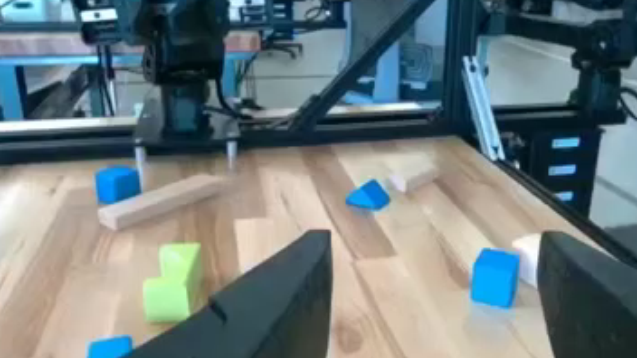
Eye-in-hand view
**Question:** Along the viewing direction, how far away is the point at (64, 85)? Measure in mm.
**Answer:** Somewhere near 2659mm.

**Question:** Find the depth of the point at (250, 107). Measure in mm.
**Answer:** 825mm or so.

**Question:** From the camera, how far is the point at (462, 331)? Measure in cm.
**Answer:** Roughly 40.6cm.

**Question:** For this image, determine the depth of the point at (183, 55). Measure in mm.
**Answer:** That's 690mm.

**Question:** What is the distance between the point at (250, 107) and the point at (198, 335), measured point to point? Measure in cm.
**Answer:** That's roughly 76.9cm.

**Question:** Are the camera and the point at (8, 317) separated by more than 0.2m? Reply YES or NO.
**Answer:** YES

